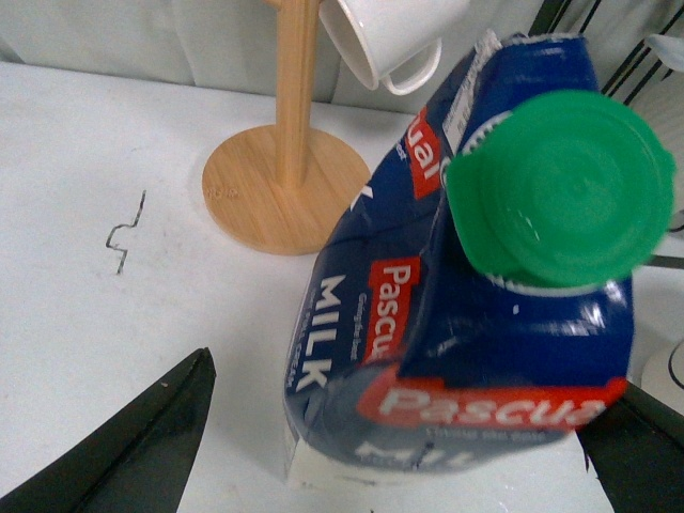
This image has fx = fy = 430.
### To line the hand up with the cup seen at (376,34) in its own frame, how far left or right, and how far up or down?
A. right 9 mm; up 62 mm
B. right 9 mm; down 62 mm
A. right 9 mm; up 62 mm

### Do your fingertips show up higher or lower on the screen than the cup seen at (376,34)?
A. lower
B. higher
A. lower

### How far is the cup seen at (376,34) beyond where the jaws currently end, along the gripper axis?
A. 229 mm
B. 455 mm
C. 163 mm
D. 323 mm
C. 163 mm

